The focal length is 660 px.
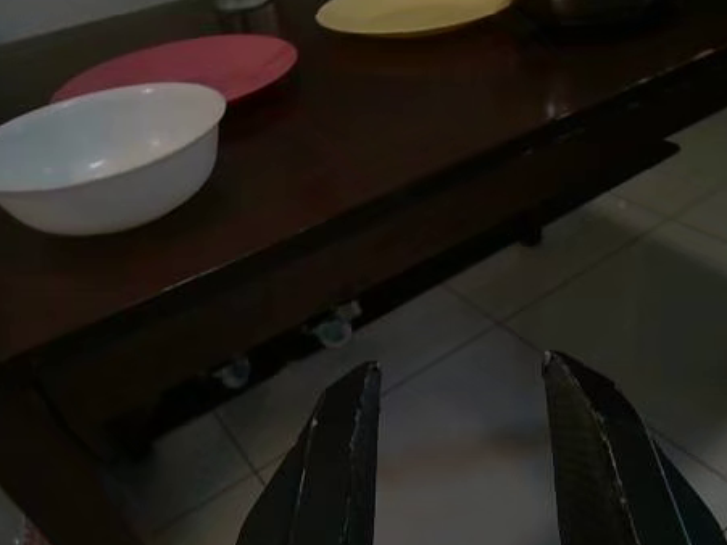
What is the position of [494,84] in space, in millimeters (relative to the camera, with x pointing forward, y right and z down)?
(487, 98, -140)

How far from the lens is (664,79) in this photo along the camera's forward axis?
0.46 m

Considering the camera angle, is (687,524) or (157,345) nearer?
(687,524)

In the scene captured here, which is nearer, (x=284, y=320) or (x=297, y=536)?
(x=297, y=536)

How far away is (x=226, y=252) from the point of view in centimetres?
34.5

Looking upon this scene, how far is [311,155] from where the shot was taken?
1.407 feet

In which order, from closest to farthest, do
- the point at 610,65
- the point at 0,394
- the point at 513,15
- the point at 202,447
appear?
the point at 0,394
the point at 610,65
the point at 513,15
the point at 202,447

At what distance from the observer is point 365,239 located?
381 mm

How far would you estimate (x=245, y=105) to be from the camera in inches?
20.39

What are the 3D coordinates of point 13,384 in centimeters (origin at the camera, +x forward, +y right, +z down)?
(30.6, -16.0, 5.2)

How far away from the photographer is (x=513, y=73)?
49.9 cm

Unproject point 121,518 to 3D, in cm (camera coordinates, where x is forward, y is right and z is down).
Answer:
(38.9, -14.3, 14.6)

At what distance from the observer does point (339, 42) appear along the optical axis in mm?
622

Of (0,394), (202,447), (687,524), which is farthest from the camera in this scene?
(202,447)

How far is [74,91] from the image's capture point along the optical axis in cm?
58.0

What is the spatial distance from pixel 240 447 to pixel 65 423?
0.77 meters

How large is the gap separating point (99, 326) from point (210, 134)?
122 millimetres

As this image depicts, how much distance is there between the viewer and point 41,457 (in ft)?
1.12

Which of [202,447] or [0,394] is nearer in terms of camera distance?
[0,394]

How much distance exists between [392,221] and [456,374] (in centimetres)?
80.7

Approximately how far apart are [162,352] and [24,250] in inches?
4.21

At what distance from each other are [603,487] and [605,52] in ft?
1.66

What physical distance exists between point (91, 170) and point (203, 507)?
71.3cm
